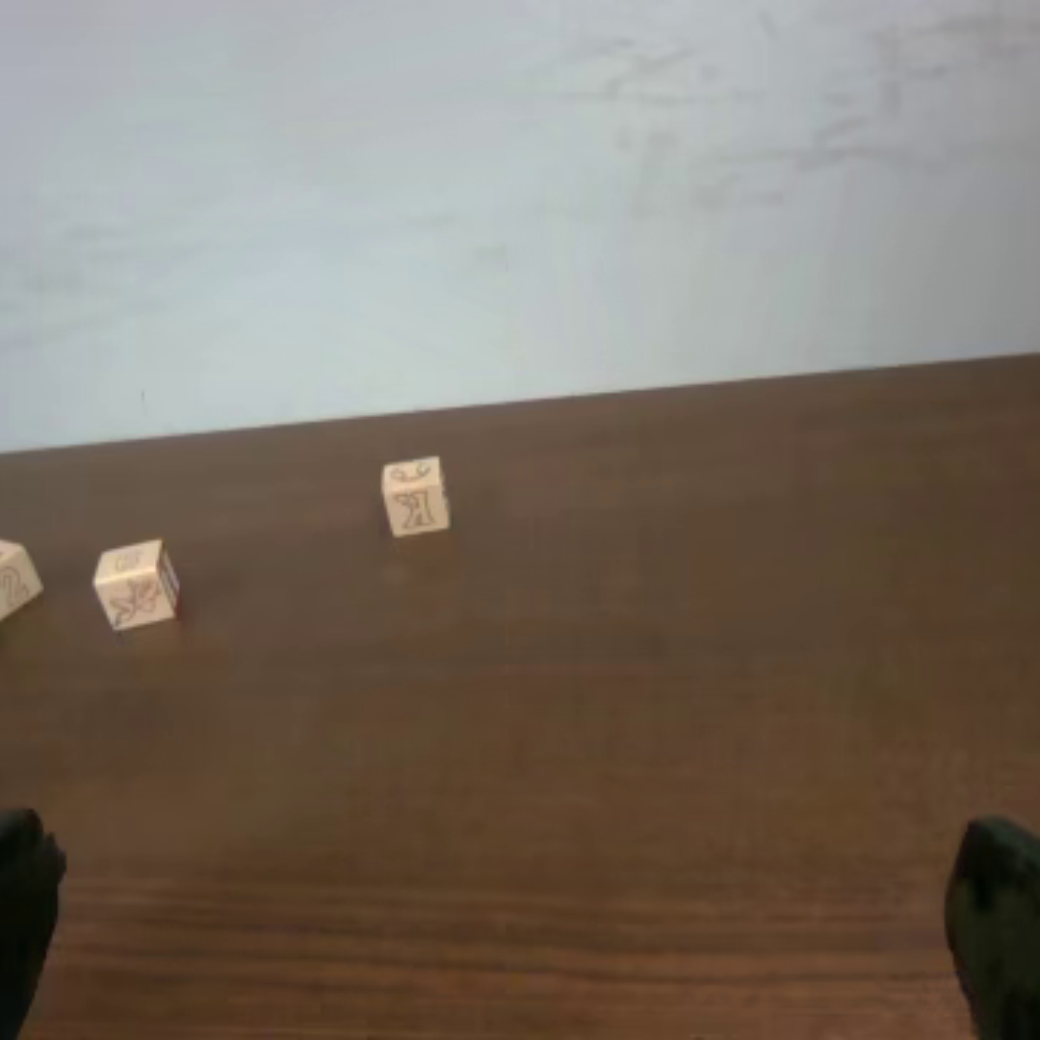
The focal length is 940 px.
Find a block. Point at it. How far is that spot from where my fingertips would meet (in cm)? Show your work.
Where the fingertips would meet: pixel (495, 861), depth ≈ 9.5 cm
Block: pixel (137, 582), depth ≈ 44.7 cm
Forward = object depth - fingertip depth = 44.7 - 9.5 = 35.2 cm
Right of the fingertips ≈ -17.2 cm
Down from the fingertips ≈ -0.4 cm
Total distance = √(forward² + right² + down²) = √(35.2² + (-17.2)² + (-0.4)²) = 39.2 cm
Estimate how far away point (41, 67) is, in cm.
55.3
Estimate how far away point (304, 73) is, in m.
0.542
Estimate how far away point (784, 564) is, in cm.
42.6
